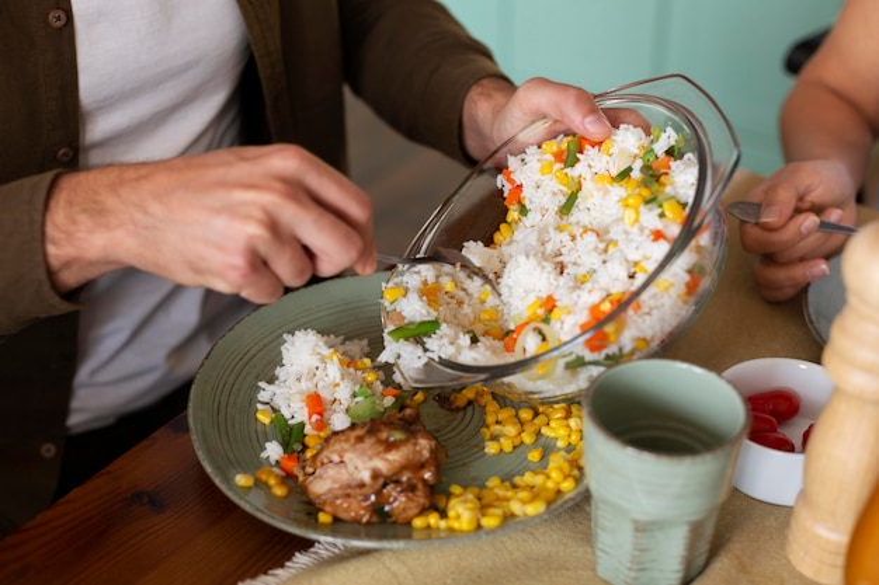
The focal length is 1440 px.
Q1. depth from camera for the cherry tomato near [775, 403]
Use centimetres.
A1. 90.3 centimetres

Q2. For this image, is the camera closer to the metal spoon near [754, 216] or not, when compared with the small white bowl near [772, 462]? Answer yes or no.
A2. no

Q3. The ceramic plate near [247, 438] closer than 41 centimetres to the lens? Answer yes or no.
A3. no

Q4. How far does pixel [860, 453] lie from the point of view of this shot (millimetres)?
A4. 774 millimetres

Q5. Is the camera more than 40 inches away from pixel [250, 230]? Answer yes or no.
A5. no

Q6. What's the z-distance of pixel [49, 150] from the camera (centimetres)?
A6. 108.6 centimetres

